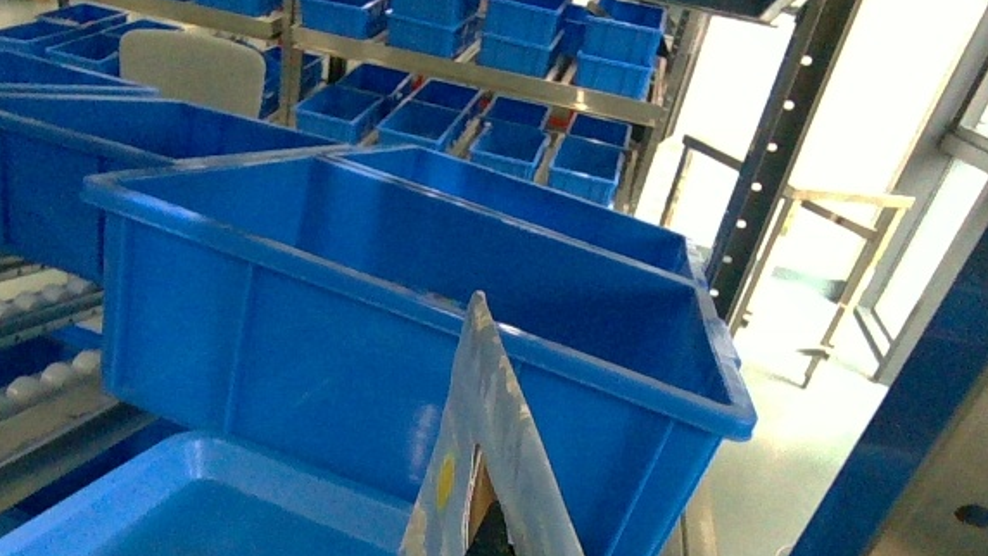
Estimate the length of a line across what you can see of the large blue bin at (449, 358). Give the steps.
Actual size ≈ 43.1 cm
Opposite edges: (107, 225), (709, 459)
Size in the image = √((709 − 107)² + (459 − 225)²) = 646 px
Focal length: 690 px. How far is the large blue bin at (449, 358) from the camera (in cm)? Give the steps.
Depth = focal length × actual size / size in the image = 690 × 43.1 / 646 = 46.0 cm
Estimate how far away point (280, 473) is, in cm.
49.4
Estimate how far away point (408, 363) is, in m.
0.450
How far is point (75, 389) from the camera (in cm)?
54.0
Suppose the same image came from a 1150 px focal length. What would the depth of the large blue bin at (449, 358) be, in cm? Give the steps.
Depth = focal length × actual size / size in the image = 1150 × 43.1 / 646 = 76.7 cm
